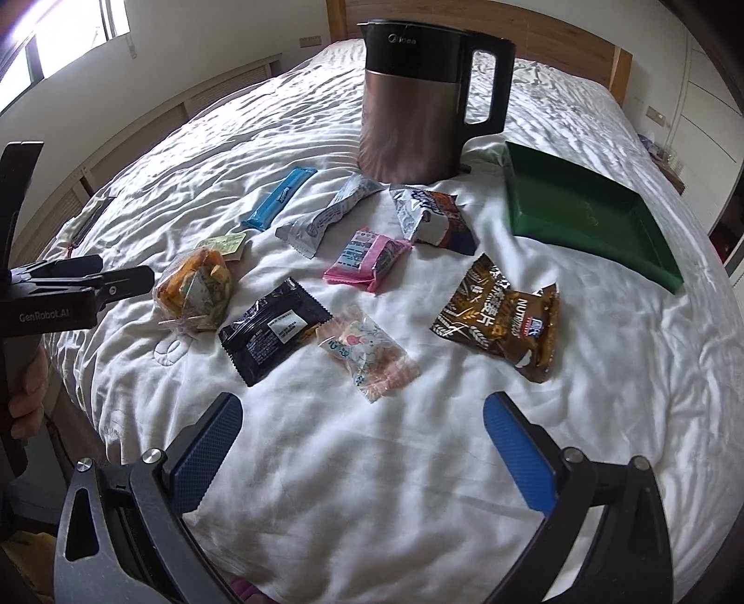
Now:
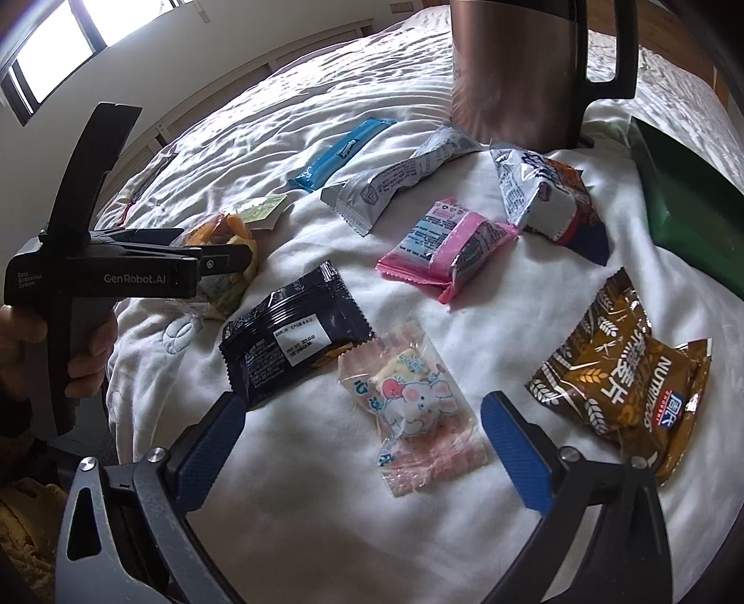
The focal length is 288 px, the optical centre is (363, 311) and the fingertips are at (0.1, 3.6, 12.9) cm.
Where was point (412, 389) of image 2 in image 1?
[364, 338]
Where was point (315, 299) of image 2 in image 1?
[289, 301]
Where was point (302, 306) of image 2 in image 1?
[281, 306]
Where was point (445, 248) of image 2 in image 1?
[367, 259]
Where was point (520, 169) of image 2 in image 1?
[410, 203]
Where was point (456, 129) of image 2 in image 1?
[364, 175]
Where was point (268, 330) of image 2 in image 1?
[261, 324]
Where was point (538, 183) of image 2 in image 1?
[422, 211]
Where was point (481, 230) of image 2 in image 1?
[388, 245]
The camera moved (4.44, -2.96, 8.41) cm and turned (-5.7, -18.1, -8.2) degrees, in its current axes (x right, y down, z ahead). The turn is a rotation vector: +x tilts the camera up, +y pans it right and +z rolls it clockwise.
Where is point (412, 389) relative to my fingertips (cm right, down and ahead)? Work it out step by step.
Same point in image 1: (364, 338)
Lens distortion: small
With the camera's turn undone = (364, 338) rotated by (5.7, 18.1, 8.2) degrees = (456, 316)
Disparity in y = 316 - 389 = -73 px
Pixels from centre = 316 - 311 = 5 px
Depth = (focal length * move down - pixels from centre * move ahead) / disparity = (288 * (-2.96) - 5 * 8.41) / (-73) = (-852.48 - 42.05) / (-73) = -894.53 / (-73) = 12.3 cm
Right of the camera ≈ 2.2 cm
Down from the camera ≈ 3.4 cm
Offset = (right, down, depth) - fingertips = (2.2, 3.4, 12.3) - (0.1, 3.6, 12.9) = (2.1, -0.2, -0.6) cm
Is that point where the fingertips would close? maybe
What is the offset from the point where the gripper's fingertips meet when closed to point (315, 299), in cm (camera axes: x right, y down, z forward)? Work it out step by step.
Same point in image 1: (289, 301)
Lens distortion: small
With the camera's turn undone = (289, 301) rotated by (5.7, 18.1, 8.2) degrees = (385, 269)
Disparity in x = 385 - 315 = 70 px
Pixels from centre = 385 - 363 = 22 px
Depth = (focal length * move right - pixels from centre * move ahead) / disparity = (288 * 4.44 - 22 * 8.41) / 70 = (1278.72 - 185.02) / 70 = 1093.7 / 70 = 15.6 cm
Right of the camera = (x - centre x) * depth / focal length = (315 - 363) * 15.6 / 288 = -2.6 cm
Down from the camera = (y - centre y) * depth / focal length = (299 - 311) * 15.6 / 288 = -0.6 cm
Offset = (right, down, depth) - fingertips = (-2.6, -0.6, 15.6) - (0.1, 3.6, 12.9) = (-2.7, -4.2, 2.7) cm
Is that point where the fingertips would close? no
